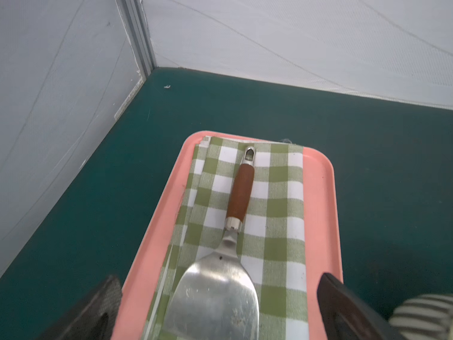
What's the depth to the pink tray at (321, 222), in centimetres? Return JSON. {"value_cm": 24.9}
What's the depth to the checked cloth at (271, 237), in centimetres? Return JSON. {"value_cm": 22.5}
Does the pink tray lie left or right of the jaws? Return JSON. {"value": "right"}
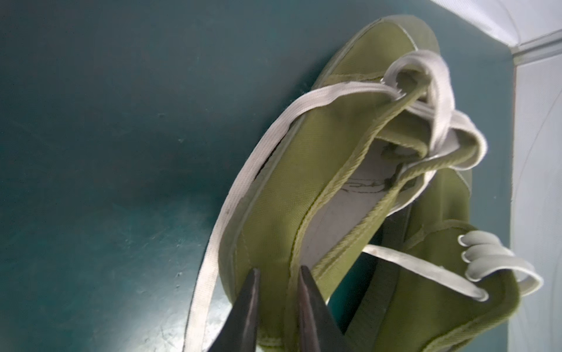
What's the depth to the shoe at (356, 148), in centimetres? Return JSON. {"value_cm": 9.8}
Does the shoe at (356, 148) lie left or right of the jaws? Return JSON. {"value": "right"}
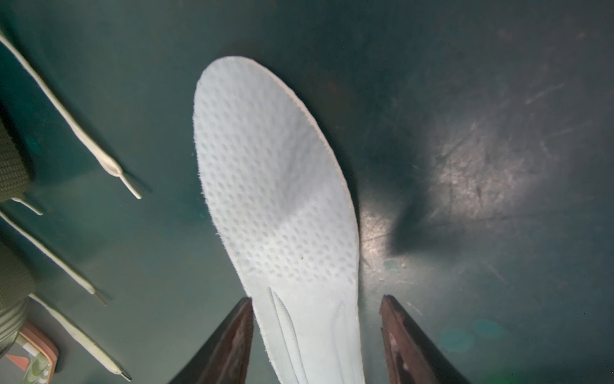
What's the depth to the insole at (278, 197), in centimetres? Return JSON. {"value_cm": 11.2}
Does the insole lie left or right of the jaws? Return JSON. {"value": "left"}
